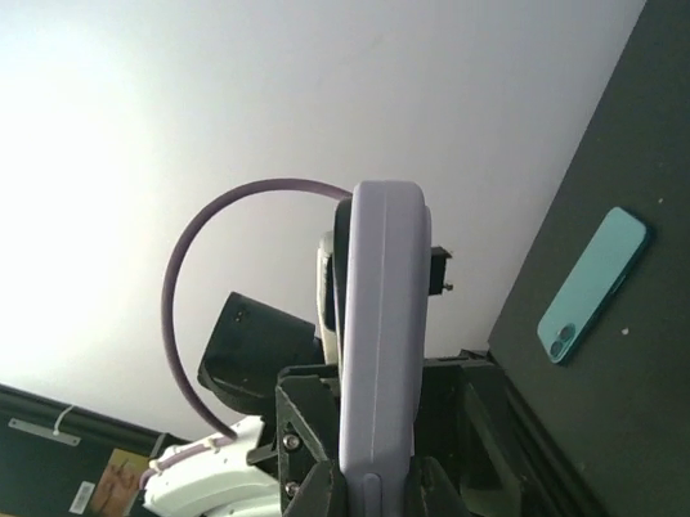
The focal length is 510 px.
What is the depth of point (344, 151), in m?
0.645
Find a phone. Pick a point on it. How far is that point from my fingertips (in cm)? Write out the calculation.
Where the fingertips would meet: at (375, 485), depth ≈ 9.6 cm
Phone: at (618, 241), depth ≈ 43.9 cm
Forward = object depth - fingertip depth = 43.9 - 9.6 = 34.3 cm
Right of the fingertips ≈ 22.3 cm
Down from the fingertips ≈ -9.4 cm
Total distance = √(forward² + right² + down²) = √(34.3² + 22.3² + (-9.4)²) = 42.0 cm
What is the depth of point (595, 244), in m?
0.472
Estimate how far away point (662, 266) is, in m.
0.383
